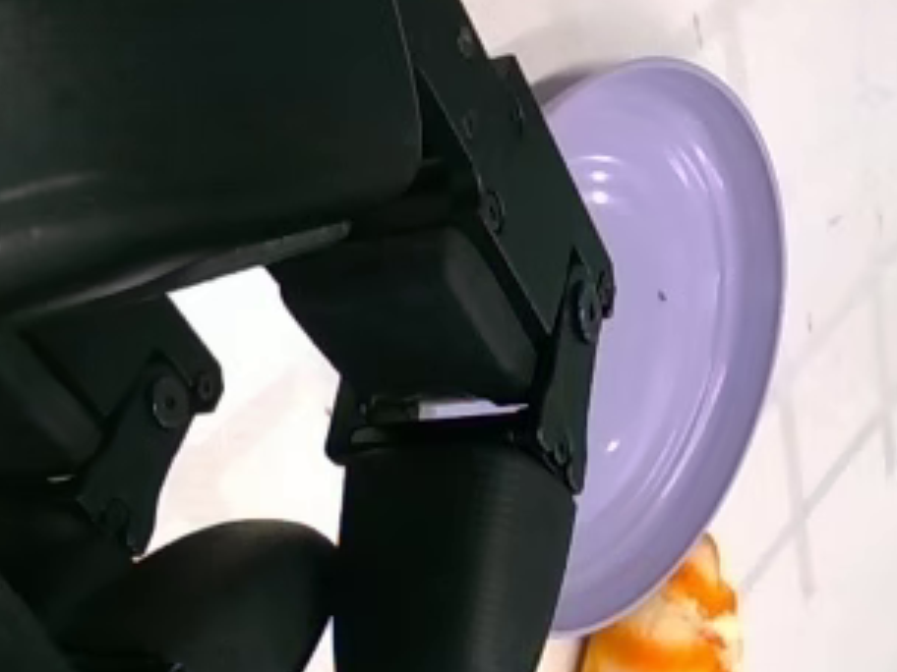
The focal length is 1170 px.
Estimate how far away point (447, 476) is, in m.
0.122
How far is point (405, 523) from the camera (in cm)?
12.4
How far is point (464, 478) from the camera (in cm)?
12.2
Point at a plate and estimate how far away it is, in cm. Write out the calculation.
Pixel: (680, 290)
Opposite edges: (664, 60), (669, 570)
Size in the image = √((669 − 664)² + (570 − 60)²) = 510 px
Physical size ≈ 19.2 cm
Depth = focal length × physical size ÷ size in the image = 1170 × 19.2 ÷ 510 = 44.0 cm
